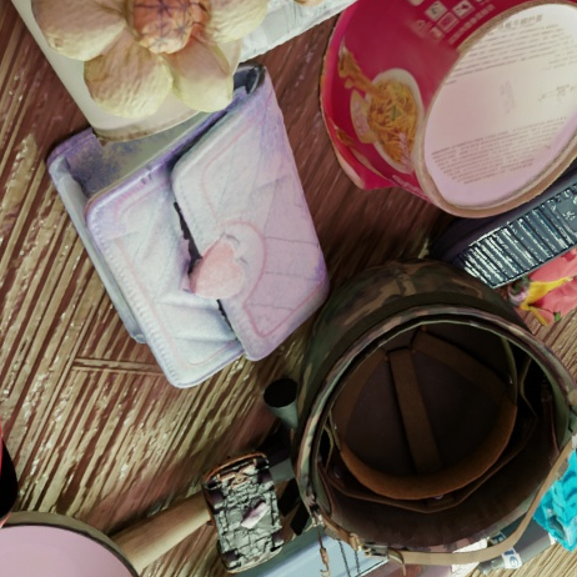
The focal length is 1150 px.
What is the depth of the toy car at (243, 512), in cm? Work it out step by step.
Endpoints: (231, 459), (260, 564)
Physical span ~ 7.4 cm
Span in pixels = sqrt((260 - 231)**2 + (564 - 459)**2) = 109 px
Depth = focal length * physical span / span in pixels = 1150 * 7.4 / 109 = 78.1 cm
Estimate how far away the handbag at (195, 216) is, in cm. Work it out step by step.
Endpoints: (85, 130), (187, 388)
Physical span ~ 15.7 cm
Span in pixels = sqrt((187 - 85)**2 + (388 - 130)**2) = 277 px
Depth = focal length * physical span / span in pixels = 1150 * 15.7 / 277 = 65.2 cm
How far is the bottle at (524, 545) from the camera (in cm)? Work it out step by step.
Endpoints: (478, 569), (544, 528)
Physical span ~ 7.8 cm
Span in pixels = sqrt((544 - 478)**2 + (569 - 528)**2) = 78 px
Depth = focal length * physical span / span in pixels = 1150 * 7.8 / 78 = 115.0 cm
